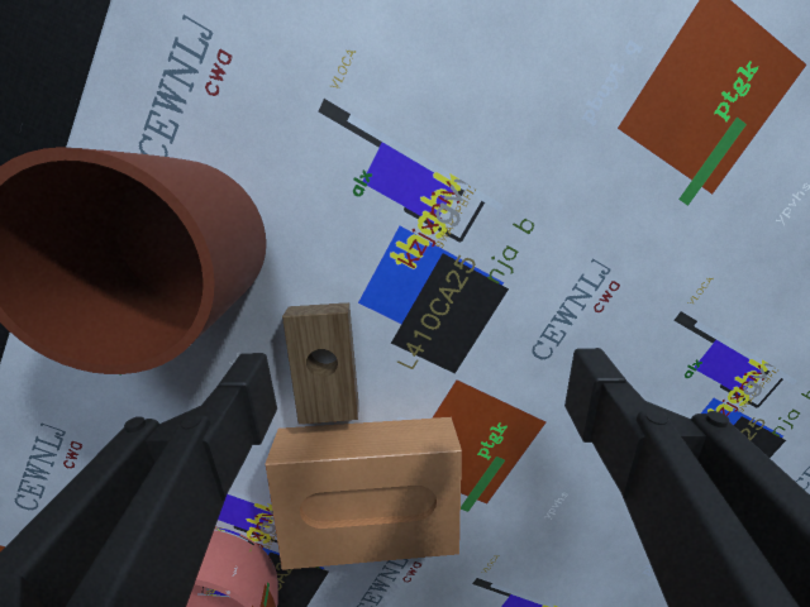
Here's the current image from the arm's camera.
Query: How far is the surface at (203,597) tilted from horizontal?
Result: 0 degrees.
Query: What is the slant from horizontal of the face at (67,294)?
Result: 90 degrees.
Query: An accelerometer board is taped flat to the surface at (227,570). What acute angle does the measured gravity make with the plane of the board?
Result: 3 degrees.
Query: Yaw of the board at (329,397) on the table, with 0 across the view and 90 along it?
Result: 87 degrees.
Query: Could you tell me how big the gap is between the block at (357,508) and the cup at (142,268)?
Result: 8.0 cm.
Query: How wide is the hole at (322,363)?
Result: 1.6 cm.
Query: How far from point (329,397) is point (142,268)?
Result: 11.4 cm.
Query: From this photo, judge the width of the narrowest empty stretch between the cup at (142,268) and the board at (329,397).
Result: 2.1 cm.
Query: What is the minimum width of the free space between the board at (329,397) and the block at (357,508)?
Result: 1.2 cm.
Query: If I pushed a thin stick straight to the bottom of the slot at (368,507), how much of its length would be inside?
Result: 0.4 cm.
